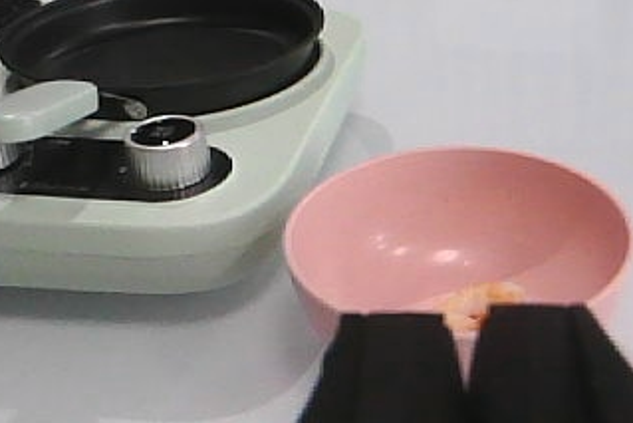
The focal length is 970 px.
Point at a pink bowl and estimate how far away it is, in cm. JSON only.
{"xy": [415, 227], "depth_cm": 42.1}
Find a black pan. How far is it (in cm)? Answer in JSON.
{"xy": [177, 44], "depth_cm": 55.5}
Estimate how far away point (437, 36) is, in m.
0.72
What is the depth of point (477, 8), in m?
0.78
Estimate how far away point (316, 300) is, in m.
0.33
